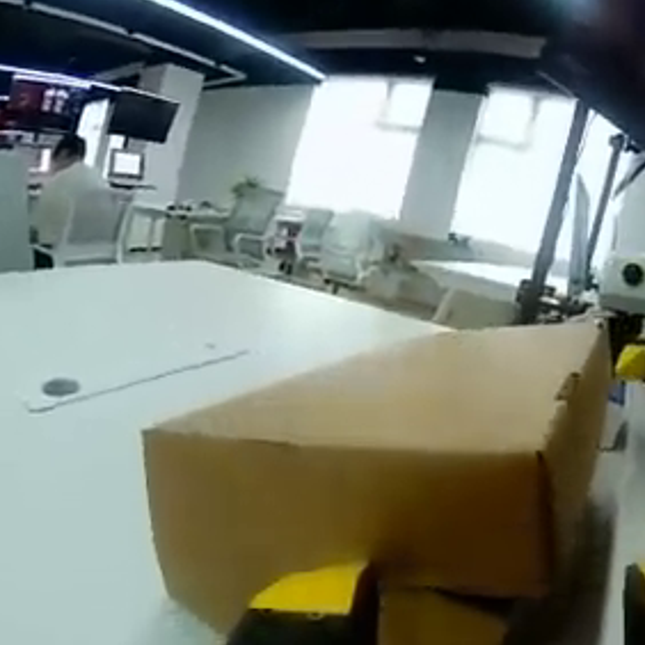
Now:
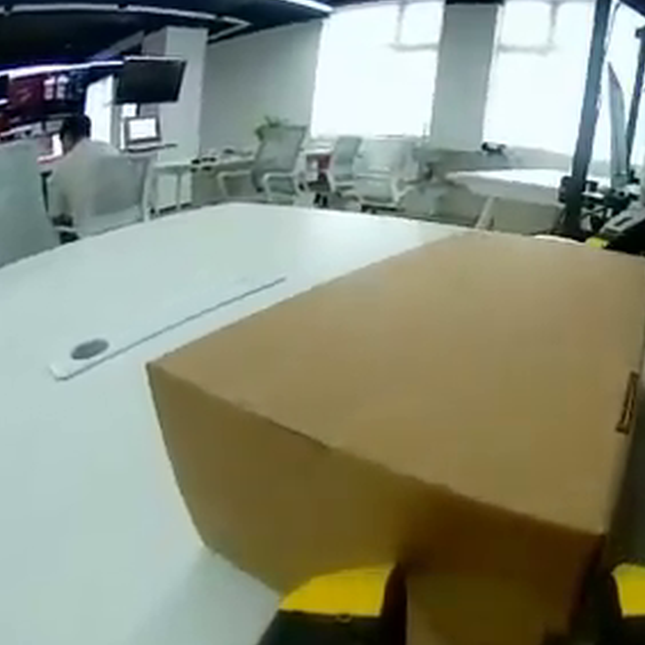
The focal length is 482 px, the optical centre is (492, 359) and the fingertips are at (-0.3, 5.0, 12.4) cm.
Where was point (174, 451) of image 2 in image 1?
[155, 505]
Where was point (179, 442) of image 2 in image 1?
[160, 496]
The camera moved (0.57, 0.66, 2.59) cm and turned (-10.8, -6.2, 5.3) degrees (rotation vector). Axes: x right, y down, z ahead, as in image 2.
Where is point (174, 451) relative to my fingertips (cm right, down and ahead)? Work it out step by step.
In image 1: (155, 505)
Lens distortion: too large to triangulate
Depth by eye ≈ 14.6 cm
Right of the camera ≈ -11.6 cm
Down from the camera ≈ 3.4 cm
Offset = (right, down, depth) − fingertips = (-11.6, 3.4, 14.6) − (-0.3, 5.0, 12.4) = (-11.3, -1.6, 2.2) cm
Between the fingers? no
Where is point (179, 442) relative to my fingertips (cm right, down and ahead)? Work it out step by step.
In image 1: (160, 496)
Lens distortion: too large to triangulate
Depth by eye ≈ 14.1 cm
Right of the camera ≈ -10.9 cm
Down from the camera ≈ 2.9 cm
Offset = (right, down, depth) − fingertips = (-10.9, 2.9, 14.1) − (-0.3, 5.0, 12.4) = (-10.6, -2.1, 1.7) cm
Between the fingers? no
